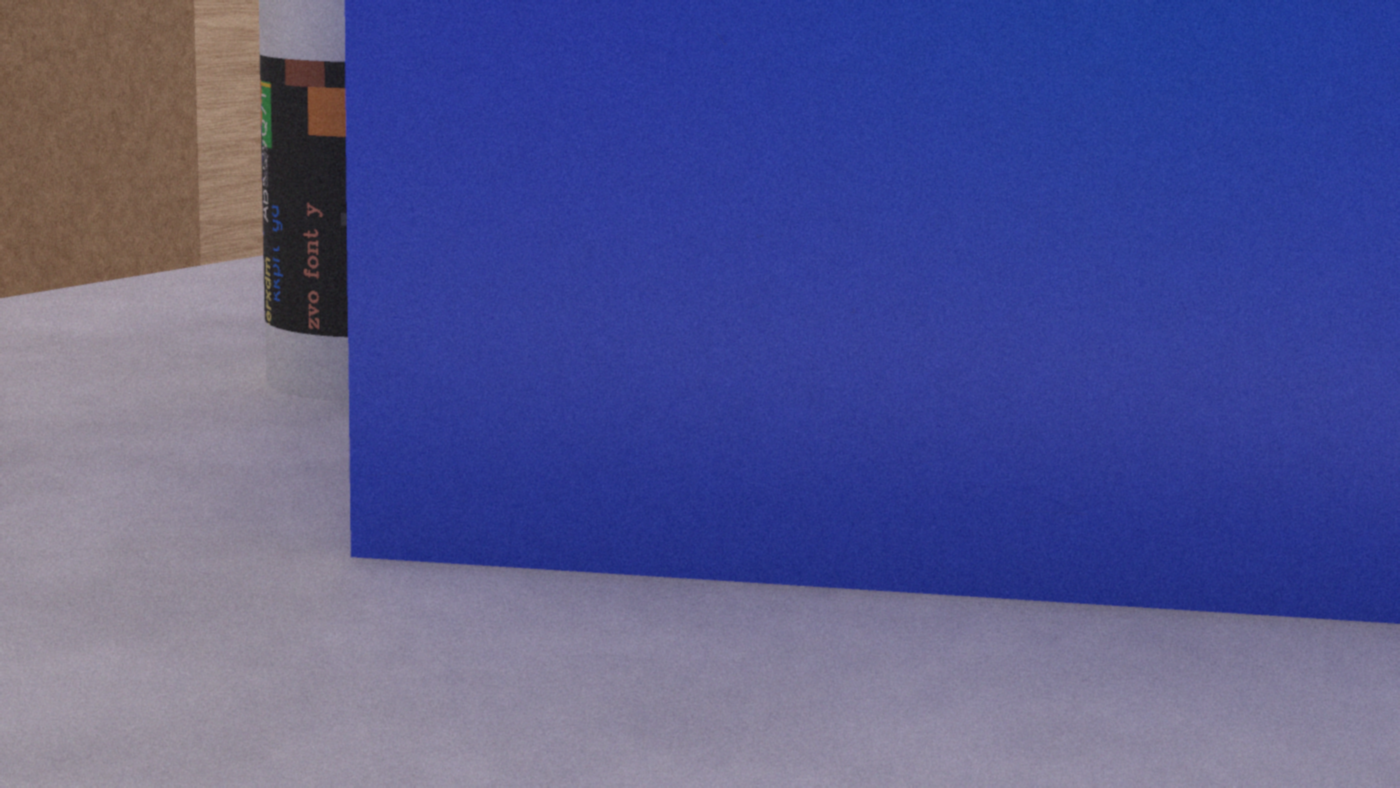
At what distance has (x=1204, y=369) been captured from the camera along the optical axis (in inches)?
14.00

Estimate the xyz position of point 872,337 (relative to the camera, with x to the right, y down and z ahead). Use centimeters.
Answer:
(2.8, -0.9, 36.2)

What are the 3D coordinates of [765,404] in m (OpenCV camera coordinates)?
(0.011, 0.002, 0.367)

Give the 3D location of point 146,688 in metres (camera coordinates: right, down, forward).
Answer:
(-0.080, 0.043, 0.318)

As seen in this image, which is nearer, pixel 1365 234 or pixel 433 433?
pixel 1365 234

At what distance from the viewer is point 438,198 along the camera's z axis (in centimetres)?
36.7

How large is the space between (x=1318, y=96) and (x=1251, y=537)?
0.237 feet

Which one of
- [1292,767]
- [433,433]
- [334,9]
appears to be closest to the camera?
[1292,767]

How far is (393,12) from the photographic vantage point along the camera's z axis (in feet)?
1.185

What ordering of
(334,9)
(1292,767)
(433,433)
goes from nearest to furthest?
1. (1292,767)
2. (433,433)
3. (334,9)

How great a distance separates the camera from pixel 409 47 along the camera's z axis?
0.362 m

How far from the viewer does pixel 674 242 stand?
36.3 centimetres

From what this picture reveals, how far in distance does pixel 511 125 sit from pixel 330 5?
138mm

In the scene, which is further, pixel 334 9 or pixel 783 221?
pixel 334 9

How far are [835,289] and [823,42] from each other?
4.0 centimetres

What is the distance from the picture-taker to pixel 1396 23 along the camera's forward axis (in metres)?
0.340

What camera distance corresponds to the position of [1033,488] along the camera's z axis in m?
0.364

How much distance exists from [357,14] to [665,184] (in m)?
0.058

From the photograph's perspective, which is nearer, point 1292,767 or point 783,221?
point 1292,767

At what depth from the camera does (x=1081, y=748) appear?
0.304 m

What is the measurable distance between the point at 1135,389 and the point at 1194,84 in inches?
1.97

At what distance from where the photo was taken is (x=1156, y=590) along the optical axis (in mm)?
364

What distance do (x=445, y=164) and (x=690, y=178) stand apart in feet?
0.135
